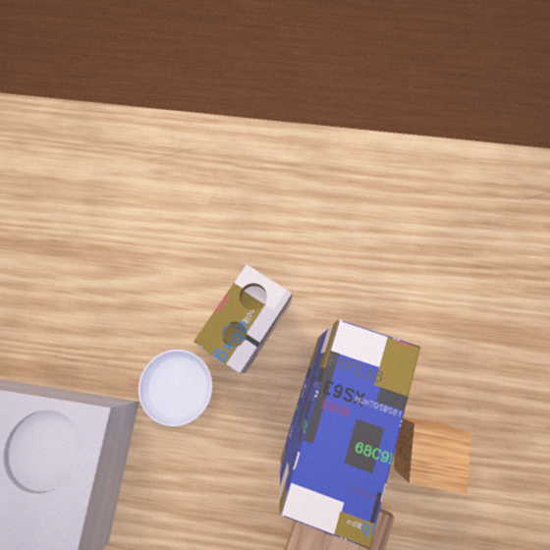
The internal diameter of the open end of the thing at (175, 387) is 6 cm.
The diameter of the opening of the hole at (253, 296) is 2 cm.
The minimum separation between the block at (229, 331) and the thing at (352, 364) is 4 cm.
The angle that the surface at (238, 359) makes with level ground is 0°.
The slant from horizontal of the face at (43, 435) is 0°.
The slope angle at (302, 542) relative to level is 0°.
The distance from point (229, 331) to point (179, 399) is 8 cm.
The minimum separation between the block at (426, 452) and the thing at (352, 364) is 4 cm.
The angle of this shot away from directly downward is 13°.
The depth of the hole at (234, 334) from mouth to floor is 1 cm.
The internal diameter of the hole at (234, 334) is 2 cm.
